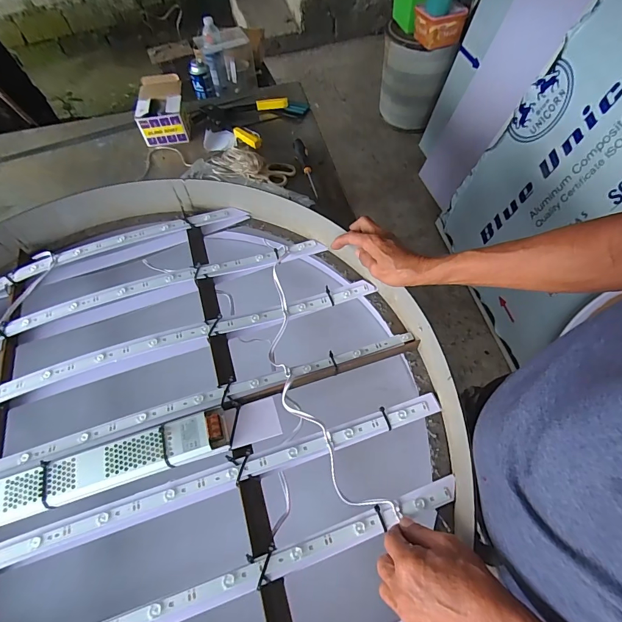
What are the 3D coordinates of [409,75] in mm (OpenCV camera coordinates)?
(509, -1216, 1916)

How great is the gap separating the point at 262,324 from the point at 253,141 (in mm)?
572

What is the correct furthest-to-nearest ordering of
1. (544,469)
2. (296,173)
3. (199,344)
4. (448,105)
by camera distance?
(448,105) → (296,173) → (199,344) → (544,469)

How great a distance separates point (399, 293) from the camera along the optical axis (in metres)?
0.556

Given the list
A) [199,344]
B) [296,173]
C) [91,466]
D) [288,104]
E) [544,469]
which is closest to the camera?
[544,469]

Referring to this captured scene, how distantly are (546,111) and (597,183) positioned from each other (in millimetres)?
334

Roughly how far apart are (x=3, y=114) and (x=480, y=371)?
219.8cm

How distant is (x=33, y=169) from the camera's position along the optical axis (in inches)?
37.69

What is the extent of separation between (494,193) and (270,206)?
1122 millimetres

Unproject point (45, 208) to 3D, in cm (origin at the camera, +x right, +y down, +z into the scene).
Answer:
(-47.5, -18.4, 66.2)

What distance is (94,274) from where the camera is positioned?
0.678 m

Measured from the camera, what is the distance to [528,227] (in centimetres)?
130.9

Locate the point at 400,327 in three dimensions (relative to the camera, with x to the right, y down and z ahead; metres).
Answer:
(0.140, 0.026, 0.580)

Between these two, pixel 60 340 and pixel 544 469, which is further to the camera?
pixel 60 340

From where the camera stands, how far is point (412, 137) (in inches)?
83.59

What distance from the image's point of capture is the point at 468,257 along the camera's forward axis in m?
0.472

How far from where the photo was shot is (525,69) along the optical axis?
1.576 meters

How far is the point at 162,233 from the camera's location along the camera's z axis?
67.4 cm

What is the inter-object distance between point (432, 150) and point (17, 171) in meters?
1.700

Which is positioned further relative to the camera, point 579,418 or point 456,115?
point 456,115

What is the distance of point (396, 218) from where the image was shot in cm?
184.2

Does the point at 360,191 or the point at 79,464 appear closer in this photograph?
the point at 79,464

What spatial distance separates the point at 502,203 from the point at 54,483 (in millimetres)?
1547
